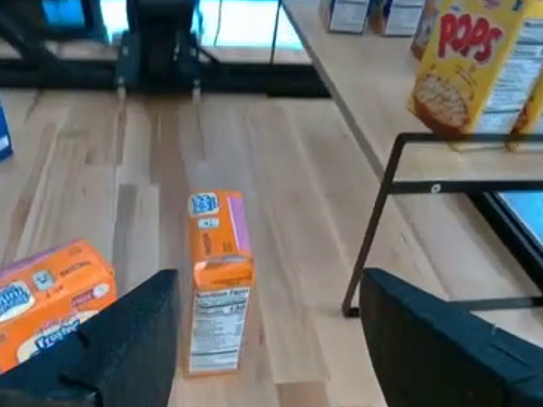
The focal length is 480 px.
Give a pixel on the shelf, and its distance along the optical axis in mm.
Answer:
[517,161], 375 mm

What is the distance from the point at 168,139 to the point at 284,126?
6.42 inches

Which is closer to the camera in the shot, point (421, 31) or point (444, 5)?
point (444, 5)

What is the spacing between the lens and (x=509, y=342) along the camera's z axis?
0.238ft

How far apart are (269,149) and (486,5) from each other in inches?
12.88

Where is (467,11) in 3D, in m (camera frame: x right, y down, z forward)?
(0.136, -0.135, 0.348)

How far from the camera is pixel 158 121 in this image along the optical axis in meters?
0.640

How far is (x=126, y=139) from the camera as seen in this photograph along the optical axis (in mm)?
598

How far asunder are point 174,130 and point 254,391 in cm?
37.8

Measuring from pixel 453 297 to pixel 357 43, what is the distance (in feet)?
0.926

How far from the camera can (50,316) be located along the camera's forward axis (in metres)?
0.255

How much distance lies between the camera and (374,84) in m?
0.455

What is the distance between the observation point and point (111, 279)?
274mm

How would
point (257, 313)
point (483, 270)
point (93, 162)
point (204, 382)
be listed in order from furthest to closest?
point (93, 162) → point (483, 270) → point (257, 313) → point (204, 382)

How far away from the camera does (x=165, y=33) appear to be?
2.144 feet

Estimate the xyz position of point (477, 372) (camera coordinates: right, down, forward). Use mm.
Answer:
(27, 22, 65)

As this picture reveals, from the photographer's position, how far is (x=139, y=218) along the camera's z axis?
48.7cm

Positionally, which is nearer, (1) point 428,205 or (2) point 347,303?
(2) point 347,303
